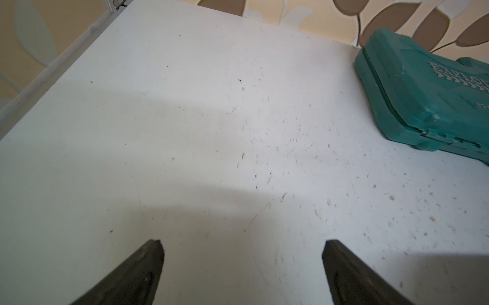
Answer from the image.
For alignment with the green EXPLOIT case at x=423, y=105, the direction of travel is right.
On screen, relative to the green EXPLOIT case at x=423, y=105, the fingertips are lower.
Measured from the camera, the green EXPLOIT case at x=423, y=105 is 18.8 cm away.
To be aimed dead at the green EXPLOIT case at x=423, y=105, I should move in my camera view up.
